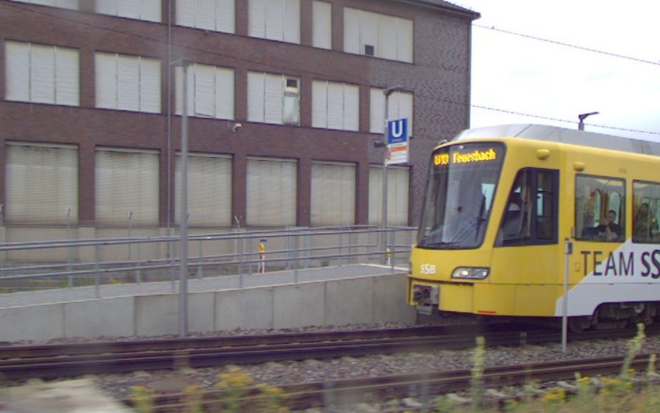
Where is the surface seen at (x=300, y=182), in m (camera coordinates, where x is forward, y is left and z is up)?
(40.41, 1.70, 1.29)

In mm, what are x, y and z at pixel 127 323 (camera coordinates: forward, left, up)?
(11956, 3494, -1939)

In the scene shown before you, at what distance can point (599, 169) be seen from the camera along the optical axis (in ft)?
44.3

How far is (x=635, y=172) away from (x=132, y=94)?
1053 inches

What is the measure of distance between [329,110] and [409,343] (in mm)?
30932

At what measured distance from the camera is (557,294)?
41.8 feet

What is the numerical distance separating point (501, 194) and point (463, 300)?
1859 millimetres

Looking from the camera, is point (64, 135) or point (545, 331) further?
point (64, 135)

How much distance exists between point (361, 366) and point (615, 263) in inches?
255

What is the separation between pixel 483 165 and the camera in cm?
1298

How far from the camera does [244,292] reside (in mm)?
13217

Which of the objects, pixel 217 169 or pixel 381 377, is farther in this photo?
pixel 217 169

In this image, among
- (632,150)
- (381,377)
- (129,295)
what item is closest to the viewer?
(381,377)

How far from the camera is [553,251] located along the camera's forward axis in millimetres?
12807

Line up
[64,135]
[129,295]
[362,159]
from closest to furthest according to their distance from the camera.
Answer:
[129,295] → [64,135] → [362,159]

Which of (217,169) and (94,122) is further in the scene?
(217,169)

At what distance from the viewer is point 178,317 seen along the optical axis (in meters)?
12.1

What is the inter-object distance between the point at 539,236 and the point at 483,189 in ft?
7.70

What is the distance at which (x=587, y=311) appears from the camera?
13779 mm

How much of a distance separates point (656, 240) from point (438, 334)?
5.41 metres

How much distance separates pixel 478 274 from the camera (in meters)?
12.0

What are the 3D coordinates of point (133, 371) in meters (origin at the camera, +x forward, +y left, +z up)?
(8.65, 2.46, -1.98)

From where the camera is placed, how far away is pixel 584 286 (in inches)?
521
